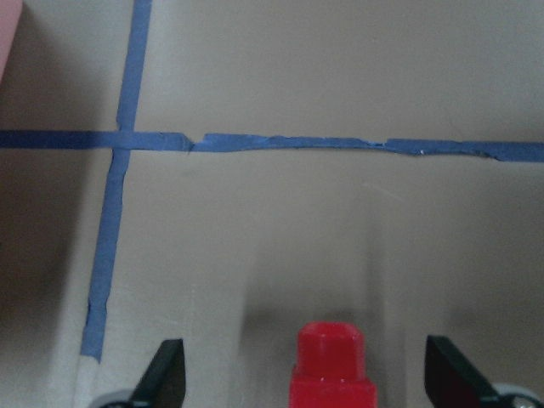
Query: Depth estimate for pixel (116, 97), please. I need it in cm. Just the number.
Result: 20.7
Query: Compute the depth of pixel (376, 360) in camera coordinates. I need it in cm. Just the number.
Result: 17.2
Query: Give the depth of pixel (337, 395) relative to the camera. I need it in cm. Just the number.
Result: 13.9
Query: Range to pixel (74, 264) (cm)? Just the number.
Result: 19.0
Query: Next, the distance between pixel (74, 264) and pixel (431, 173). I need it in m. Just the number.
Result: 0.176
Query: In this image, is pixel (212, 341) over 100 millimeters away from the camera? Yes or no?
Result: Yes
